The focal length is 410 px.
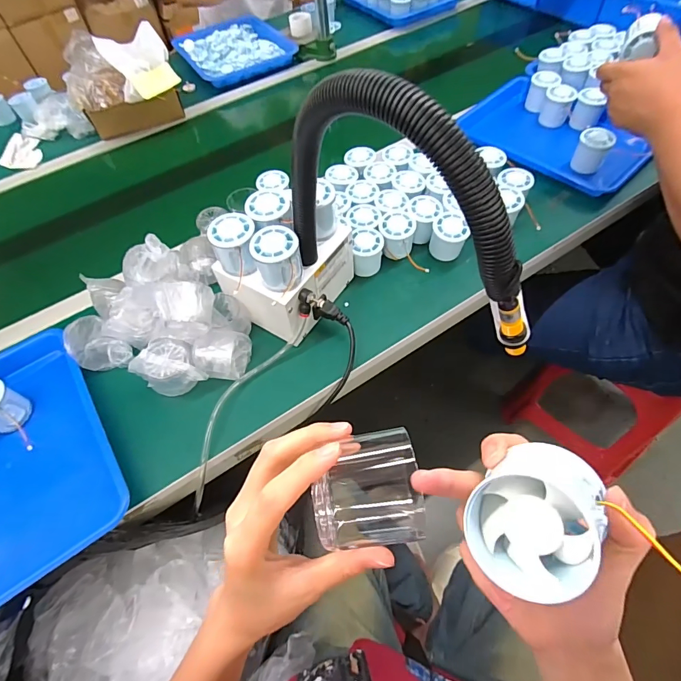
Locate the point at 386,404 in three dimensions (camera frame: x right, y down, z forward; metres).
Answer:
(0.148, 0.207, 1.307)

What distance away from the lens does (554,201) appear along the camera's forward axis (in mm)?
744

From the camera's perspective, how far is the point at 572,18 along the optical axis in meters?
1.135

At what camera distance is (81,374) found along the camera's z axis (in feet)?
1.840

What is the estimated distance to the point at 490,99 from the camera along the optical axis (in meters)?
0.945

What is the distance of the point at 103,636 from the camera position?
501mm

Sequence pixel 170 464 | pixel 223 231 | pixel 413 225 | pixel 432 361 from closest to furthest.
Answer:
pixel 223 231 < pixel 170 464 < pixel 413 225 < pixel 432 361

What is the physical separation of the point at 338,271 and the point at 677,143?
1.527 feet

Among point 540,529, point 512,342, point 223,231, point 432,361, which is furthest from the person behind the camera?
point 432,361

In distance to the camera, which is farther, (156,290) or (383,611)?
(383,611)

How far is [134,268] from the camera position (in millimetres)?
525

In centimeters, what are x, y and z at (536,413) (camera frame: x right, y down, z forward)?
(55.9, 20.9, 115.9)

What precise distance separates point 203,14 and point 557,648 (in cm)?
186.9

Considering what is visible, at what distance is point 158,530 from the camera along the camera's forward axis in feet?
1.697

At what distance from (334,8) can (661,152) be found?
1.145 meters

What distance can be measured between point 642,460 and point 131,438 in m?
1.427

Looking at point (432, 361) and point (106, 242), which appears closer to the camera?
point (106, 242)

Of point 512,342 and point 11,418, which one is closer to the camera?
point 512,342

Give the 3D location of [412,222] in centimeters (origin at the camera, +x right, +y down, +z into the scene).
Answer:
(11.4, -18.5, 64.2)

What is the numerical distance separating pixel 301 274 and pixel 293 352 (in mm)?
124

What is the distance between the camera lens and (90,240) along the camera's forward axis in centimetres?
85.3

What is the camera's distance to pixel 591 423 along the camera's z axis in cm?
136.5

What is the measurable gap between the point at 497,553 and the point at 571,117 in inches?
37.21
